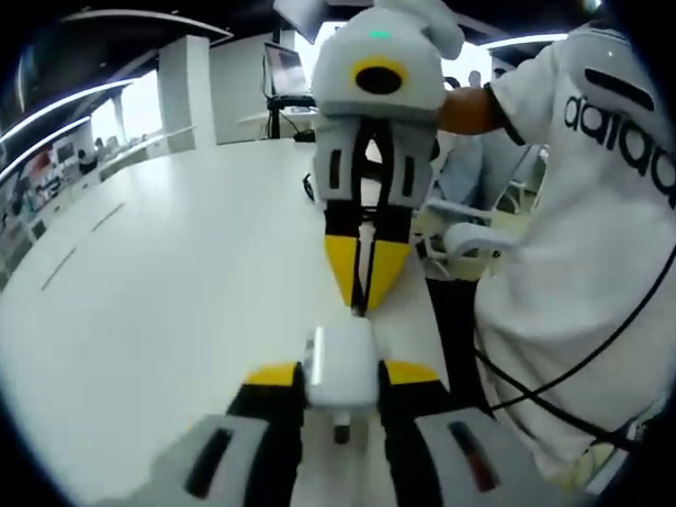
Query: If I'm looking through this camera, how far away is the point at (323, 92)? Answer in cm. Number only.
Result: 10.8
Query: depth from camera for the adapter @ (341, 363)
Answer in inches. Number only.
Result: 3.8
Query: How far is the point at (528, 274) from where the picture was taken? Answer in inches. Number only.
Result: 8.1
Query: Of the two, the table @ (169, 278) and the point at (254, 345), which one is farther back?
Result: table @ (169, 278)
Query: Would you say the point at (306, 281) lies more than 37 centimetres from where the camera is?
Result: no
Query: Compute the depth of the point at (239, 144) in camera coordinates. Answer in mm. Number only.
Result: 675
